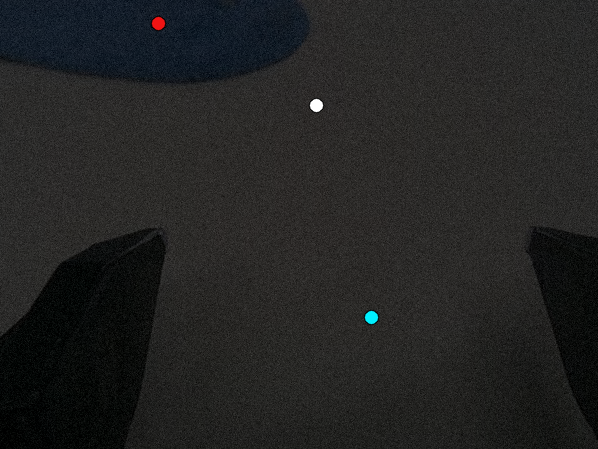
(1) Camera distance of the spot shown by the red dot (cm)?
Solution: 18.3 cm
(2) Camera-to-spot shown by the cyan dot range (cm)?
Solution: 11.2 cm
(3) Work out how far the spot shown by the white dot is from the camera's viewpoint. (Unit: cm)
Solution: 16.4 cm
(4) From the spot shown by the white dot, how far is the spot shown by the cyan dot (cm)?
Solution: 7.7 cm
